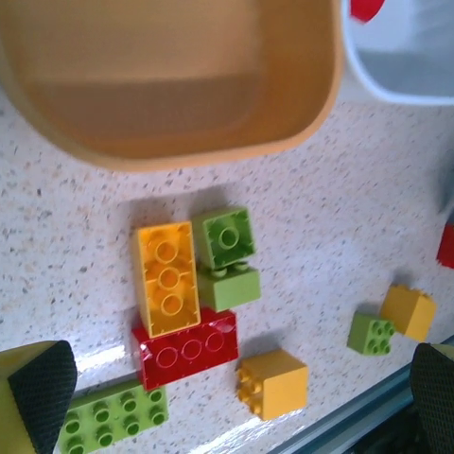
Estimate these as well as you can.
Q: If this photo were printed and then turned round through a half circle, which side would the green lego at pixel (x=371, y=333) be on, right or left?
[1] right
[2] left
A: 2
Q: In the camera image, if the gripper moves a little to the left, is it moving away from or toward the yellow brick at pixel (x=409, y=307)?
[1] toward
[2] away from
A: 2
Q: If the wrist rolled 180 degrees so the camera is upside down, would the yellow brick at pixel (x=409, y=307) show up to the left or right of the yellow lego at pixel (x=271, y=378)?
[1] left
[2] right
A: 1
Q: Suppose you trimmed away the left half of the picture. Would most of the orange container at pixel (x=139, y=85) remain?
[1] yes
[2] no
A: 2
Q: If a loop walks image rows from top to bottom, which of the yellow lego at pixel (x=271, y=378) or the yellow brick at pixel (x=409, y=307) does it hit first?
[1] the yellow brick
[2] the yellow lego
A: 1
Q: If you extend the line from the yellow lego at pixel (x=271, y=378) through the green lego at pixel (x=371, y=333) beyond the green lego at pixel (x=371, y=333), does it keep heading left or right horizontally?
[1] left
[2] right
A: 2
